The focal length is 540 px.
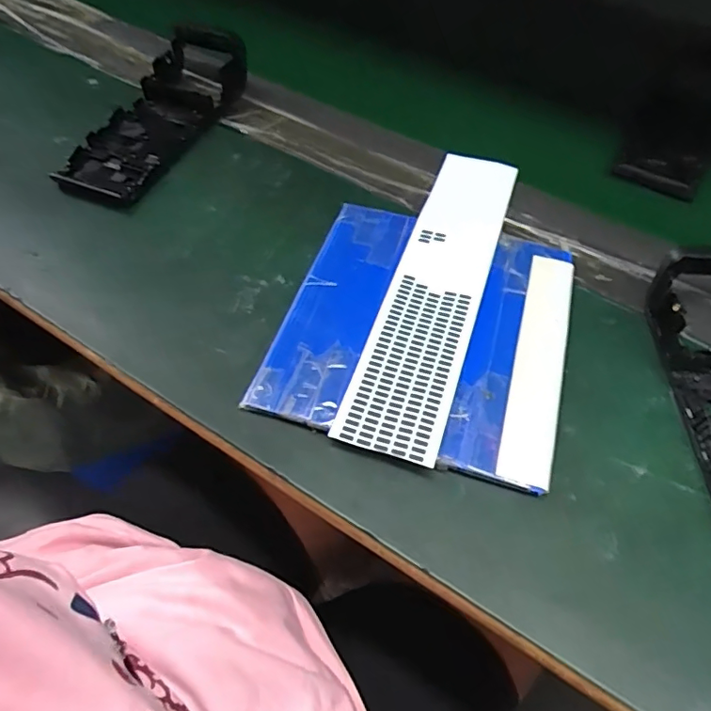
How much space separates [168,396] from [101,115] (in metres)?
0.31

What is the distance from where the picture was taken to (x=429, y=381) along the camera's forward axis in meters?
0.35

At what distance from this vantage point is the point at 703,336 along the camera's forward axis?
39.7 centimetres

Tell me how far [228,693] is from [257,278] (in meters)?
0.27

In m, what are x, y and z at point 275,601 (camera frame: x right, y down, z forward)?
(-0.057, 0.174, 0.380)

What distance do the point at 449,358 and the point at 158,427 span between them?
48.8 cm

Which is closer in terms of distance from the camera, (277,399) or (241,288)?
(277,399)

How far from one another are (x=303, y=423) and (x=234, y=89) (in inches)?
14.85

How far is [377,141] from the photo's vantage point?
50.5 centimetres

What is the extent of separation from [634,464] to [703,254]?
158 mm

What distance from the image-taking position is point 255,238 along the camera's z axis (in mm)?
433

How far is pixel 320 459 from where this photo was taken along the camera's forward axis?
0.33 m

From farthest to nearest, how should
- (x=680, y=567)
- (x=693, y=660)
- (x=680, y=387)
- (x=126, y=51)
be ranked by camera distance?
1. (x=126, y=51)
2. (x=680, y=387)
3. (x=680, y=567)
4. (x=693, y=660)

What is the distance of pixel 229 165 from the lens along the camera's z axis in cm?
48.0

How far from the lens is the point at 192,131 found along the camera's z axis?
49.6 centimetres

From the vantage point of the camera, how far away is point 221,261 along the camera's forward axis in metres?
0.42

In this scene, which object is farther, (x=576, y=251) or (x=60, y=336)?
(x=576, y=251)

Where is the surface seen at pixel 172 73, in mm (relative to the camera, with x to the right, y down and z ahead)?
(-176, -271, 516)

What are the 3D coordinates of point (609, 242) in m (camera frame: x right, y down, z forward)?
(0.206, -0.092, 0.434)

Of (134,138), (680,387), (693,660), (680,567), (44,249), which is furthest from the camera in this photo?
(134,138)

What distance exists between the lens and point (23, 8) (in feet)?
2.01

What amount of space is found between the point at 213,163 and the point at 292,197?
0.269ft
